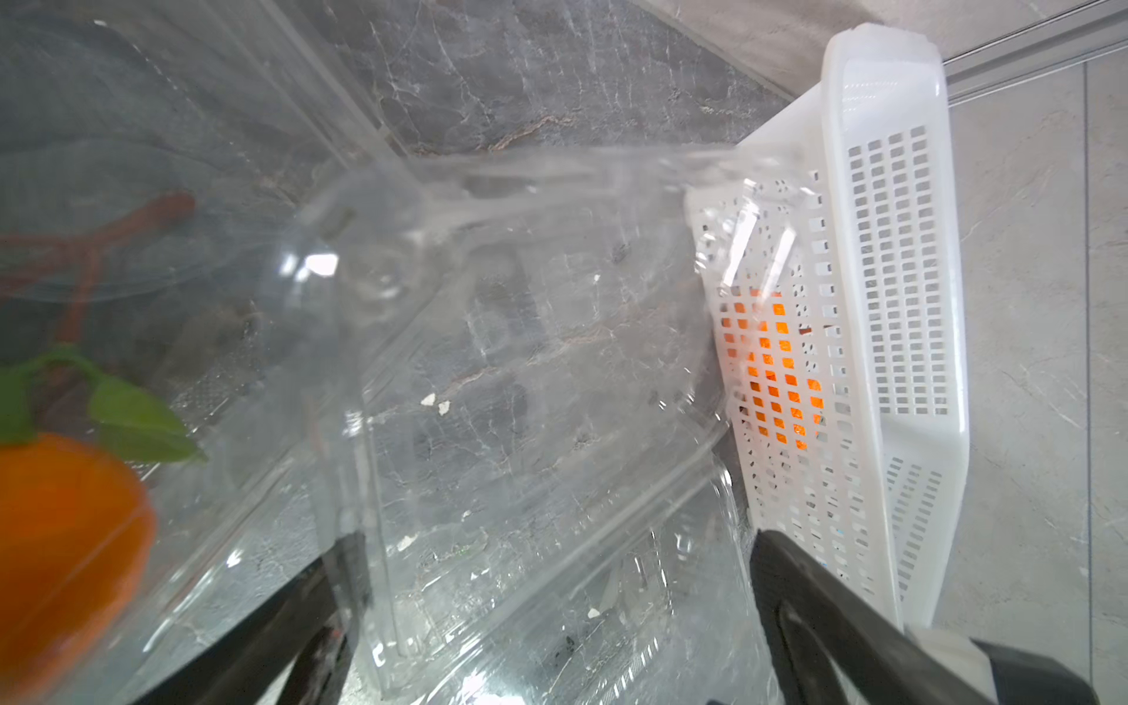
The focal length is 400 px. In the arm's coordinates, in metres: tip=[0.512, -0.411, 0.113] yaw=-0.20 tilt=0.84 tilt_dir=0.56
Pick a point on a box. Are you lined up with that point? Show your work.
Box: at (519, 366)
Where the gripper would land if lowered vertically: (429, 479)
Gap right in the picture ≈ 0.042 m
Gap up in the picture ≈ 0.044 m
Picture right, in the arm's axes = (cos(yaw), sin(yaw)) = (cos(-0.20), sin(-0.20)) = (0.980, -0.199)
Picture up, in the arm's axes = (-sin(yaw), cos(yaw)) = (0.199, 0.980)
Move = gap right × picture right + gap up × picture up = 0.042 × (0.980, -0.199) + 0.044 × (0.199, 0.980) = (0.050, 0.035) m
Goal = tip + move = (0.512, -0.411) + (0.050, 0.035) = (0.562, -0.376) m
Distance to move = √(0.050² + 0.035²) = 0.061 m
Lined up (within 0.02 m)? 0.061 ≥ 0.02, so no
